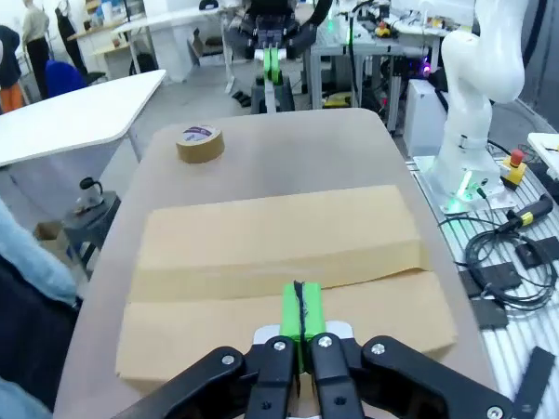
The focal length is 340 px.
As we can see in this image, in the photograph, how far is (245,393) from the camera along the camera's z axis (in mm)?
96

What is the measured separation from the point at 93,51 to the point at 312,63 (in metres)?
2.969

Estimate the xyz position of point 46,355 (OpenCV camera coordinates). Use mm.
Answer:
(-434, 274, 479)

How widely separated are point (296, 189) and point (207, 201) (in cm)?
16.9

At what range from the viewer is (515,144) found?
2.311 metres

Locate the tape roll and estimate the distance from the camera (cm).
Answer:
(201,144), 70.0 cm

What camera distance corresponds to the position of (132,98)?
1.112 metres

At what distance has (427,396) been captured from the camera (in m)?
0.079

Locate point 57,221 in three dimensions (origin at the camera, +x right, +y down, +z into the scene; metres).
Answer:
(-1.307, 0.072, 1.680)

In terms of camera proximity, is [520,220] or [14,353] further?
[520,220]

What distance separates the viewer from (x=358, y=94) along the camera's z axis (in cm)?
211.5

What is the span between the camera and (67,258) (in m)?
1.652

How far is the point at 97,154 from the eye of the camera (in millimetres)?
2522

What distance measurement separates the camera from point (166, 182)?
68.4 centimetres

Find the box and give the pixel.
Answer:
(280,261)

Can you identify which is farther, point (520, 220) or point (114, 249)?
point (520, 220)

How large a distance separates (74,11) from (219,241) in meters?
5.407

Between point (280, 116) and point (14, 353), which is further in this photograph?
point (280, 116)

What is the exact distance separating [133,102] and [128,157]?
1571mm
